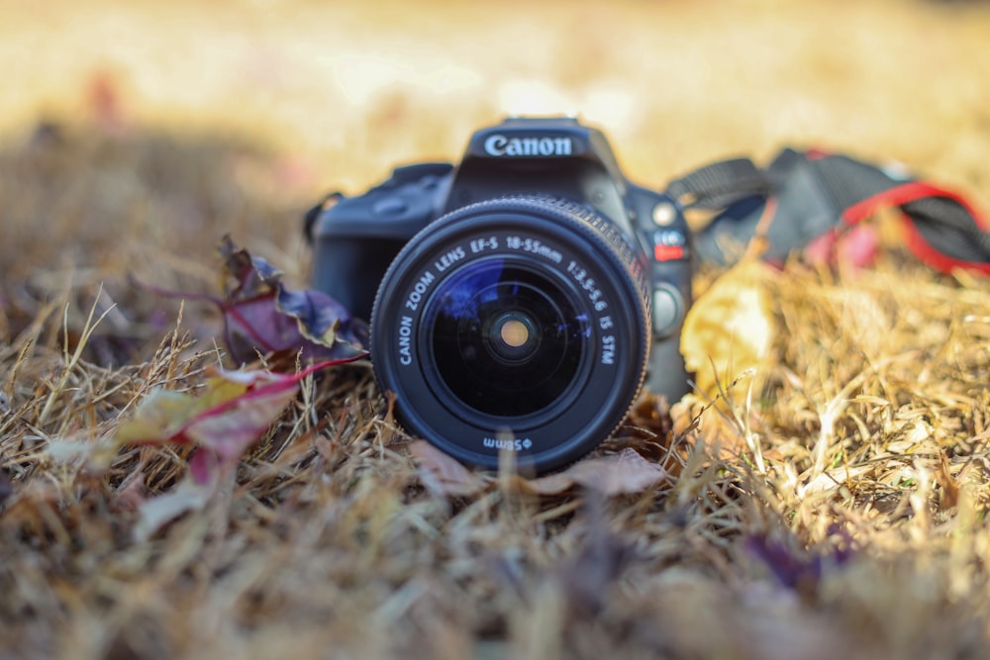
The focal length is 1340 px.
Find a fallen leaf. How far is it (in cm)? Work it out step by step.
Position in the image: (217, 411)
Edges: (118, 438), (365, 355)
Apparent span = √((365 − 118)² + (438 − 355)²) = 261 px
Physical span ≈ 6.6 cm
Depth = focal length × physical span ÷ apparent span = 1340 × 6.6 ÷ 261 = 33.9 cm
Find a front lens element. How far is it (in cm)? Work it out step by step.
Position in the image: (504, 337)
Edges: (435, 294), (573, 381)
Apparent span = √((573 − 435)² + (381 − 294)²) = 163 px
Physical span ≈ 4.6 cm
Depth = focal length × physical span ÷ apparent span = 1340 × 4.6 ÷ 163 = 37.8 cm
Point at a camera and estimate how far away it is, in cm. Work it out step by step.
Position in the image: (514, 290)
Edges: (312, 239), (677, 334)
Apparent span = √((677 − 312)² + (334 − 239)²) = 377 px
Physical span ≈ 10.6 cm
Depth = focal length × physical span ÷ apparent span = 1340 × 10.6 ÷ 377 = 37.7 cm
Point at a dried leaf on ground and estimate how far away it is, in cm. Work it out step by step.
Position in the image: (574, 476)
Edges: (420, 472), (669, 476)
Apparent span = √((669 − 420)² + (476 − 472)²) = 249 px
Physical span ≈ 6.6 cm
Depth = focal length × physical span ÷ apparent span = 1340 × 6.6 ÷ 249 = 35.5 cm
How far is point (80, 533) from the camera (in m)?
0.33
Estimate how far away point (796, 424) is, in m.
0.42
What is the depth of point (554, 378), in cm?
37.4
